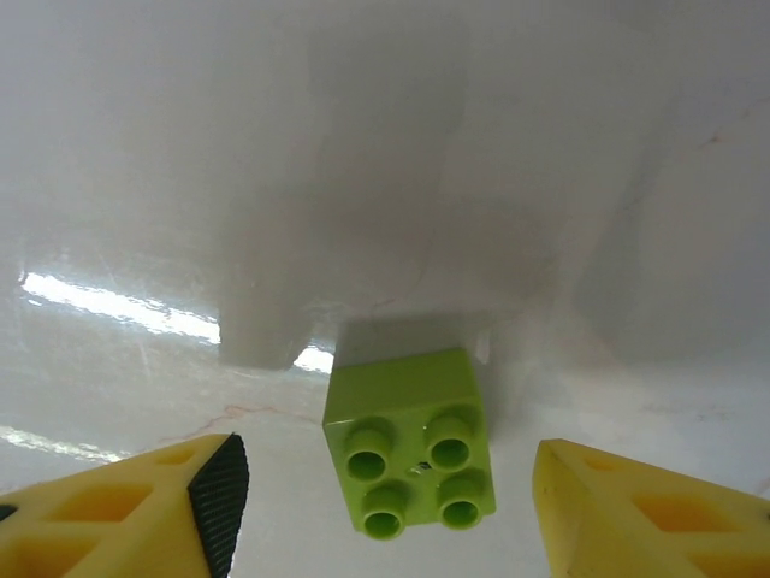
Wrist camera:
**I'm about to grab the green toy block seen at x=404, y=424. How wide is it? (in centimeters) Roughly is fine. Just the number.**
3

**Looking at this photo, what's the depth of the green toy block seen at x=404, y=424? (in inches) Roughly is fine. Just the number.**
4

